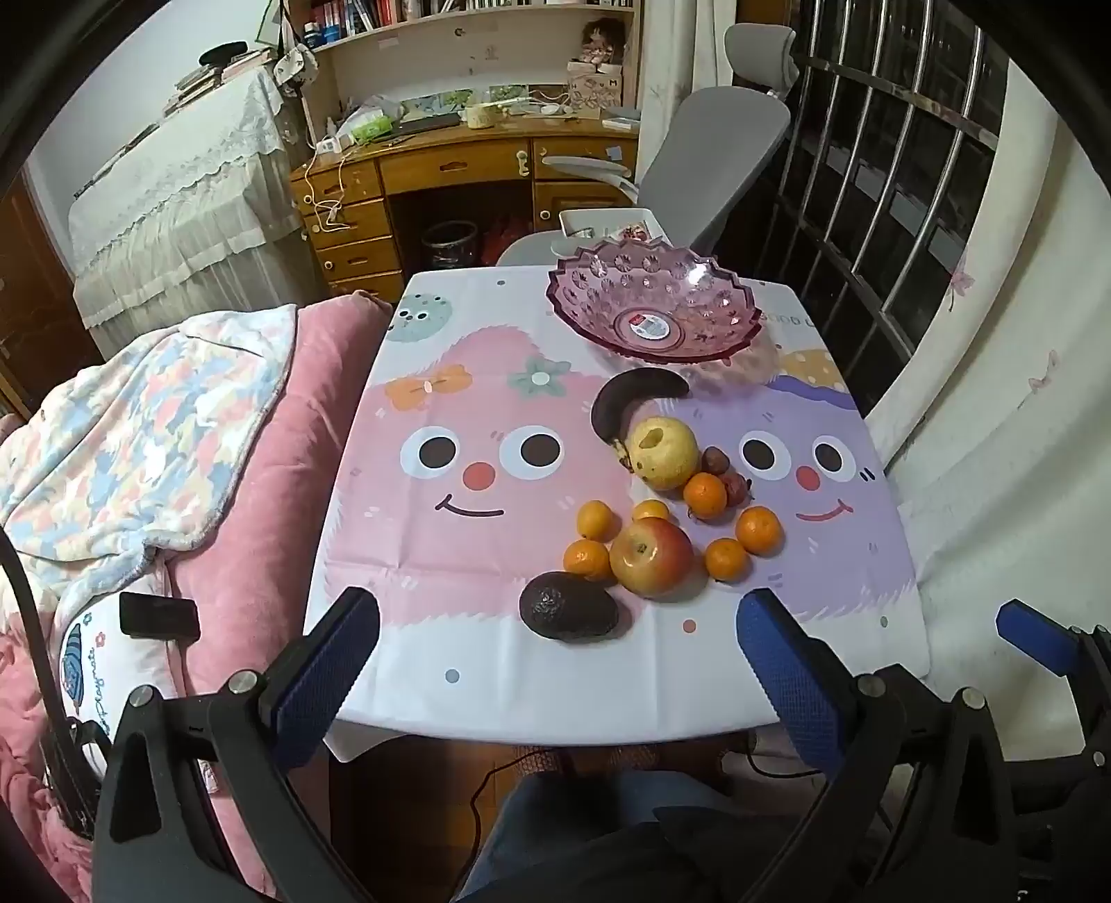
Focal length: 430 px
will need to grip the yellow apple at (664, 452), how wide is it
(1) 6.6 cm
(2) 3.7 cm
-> 1
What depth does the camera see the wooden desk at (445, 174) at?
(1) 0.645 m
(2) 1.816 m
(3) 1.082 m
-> 3
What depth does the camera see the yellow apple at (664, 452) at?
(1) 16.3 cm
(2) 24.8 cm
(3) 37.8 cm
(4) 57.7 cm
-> 3
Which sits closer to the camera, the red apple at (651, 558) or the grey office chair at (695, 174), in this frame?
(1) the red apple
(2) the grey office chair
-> 1
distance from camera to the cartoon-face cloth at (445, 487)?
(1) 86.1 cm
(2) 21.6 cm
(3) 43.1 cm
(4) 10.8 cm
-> 3
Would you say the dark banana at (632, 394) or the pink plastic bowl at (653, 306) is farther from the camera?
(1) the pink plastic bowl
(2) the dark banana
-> 1
